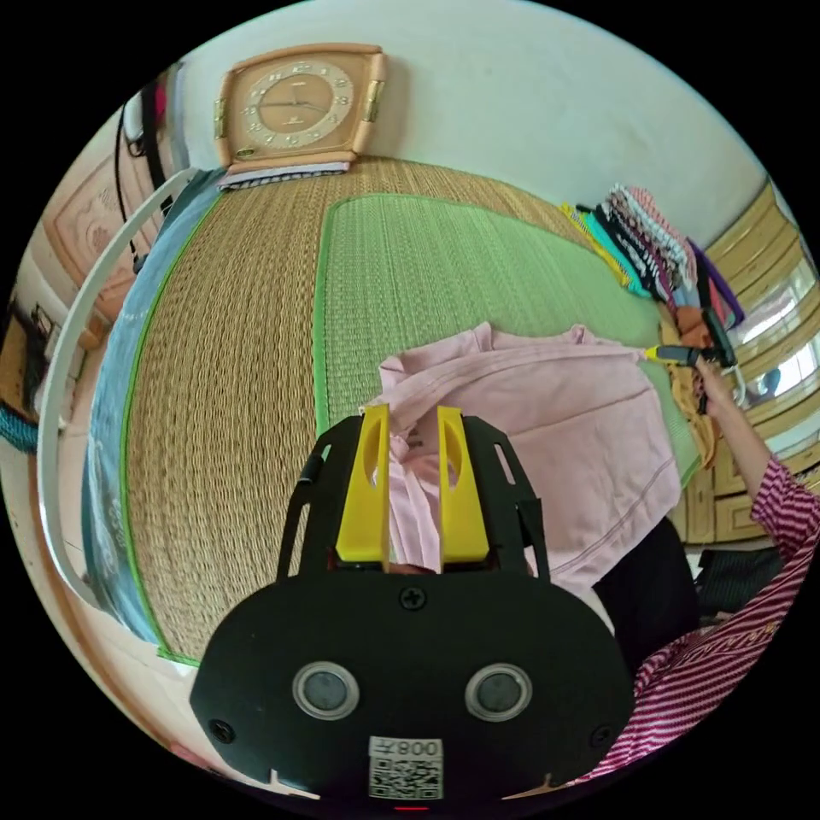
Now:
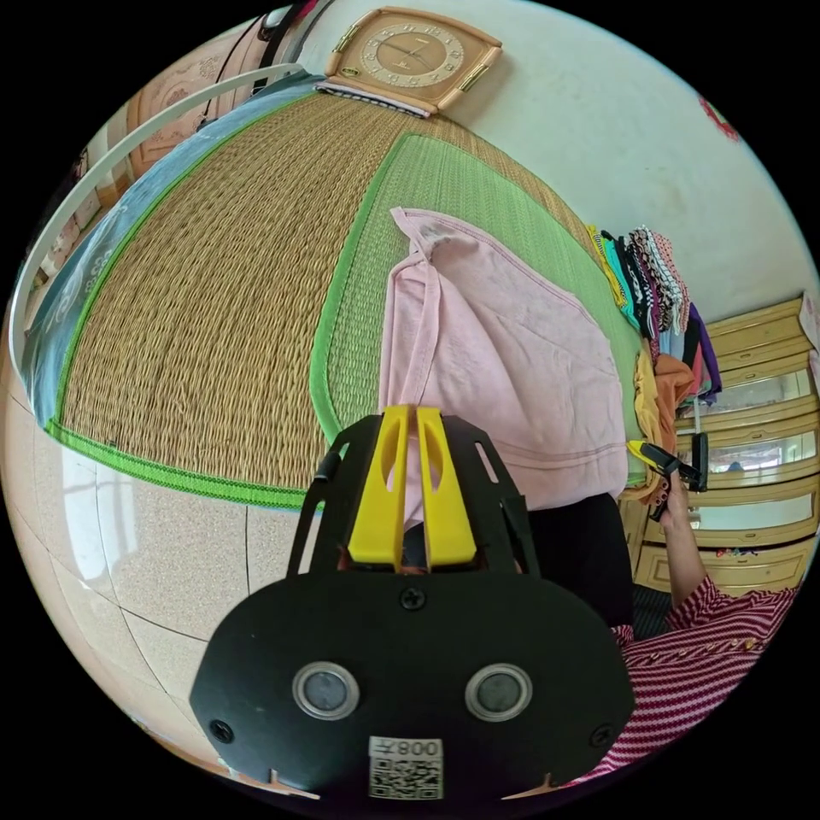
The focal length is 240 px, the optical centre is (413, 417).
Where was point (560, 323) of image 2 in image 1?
[577, 376]
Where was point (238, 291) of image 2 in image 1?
[251, 546]
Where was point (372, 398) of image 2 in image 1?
hidden
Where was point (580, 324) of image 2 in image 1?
[597, 355]
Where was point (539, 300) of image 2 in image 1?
[547, 365]
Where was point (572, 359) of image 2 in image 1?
[599, 414]
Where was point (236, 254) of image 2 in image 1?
[226, 503]
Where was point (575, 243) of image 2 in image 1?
[557, 239]
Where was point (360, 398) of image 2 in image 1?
hidden
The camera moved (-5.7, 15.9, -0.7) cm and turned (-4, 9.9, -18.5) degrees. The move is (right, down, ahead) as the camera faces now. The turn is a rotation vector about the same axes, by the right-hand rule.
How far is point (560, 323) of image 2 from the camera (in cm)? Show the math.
Match in image 1: (577, 376)
Lens distortion: too large to triangulate
Depth ≈ 37.0 cm
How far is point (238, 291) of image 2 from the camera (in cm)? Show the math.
Match in image 1: (251, 546)
Lens distortion: too large to triangulate
Depth ≈ 15.8 cm
